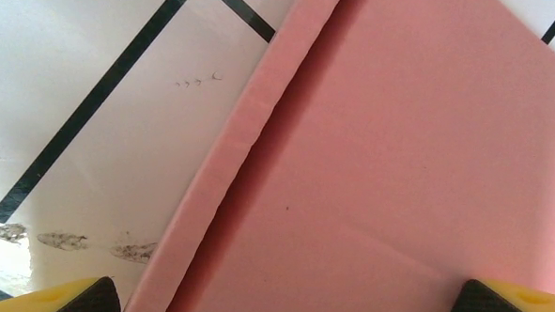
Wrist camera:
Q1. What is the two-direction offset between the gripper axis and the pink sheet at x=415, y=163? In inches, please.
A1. 1.4 right, then 1.0 up

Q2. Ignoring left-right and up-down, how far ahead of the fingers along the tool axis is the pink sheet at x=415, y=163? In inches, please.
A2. 0.9

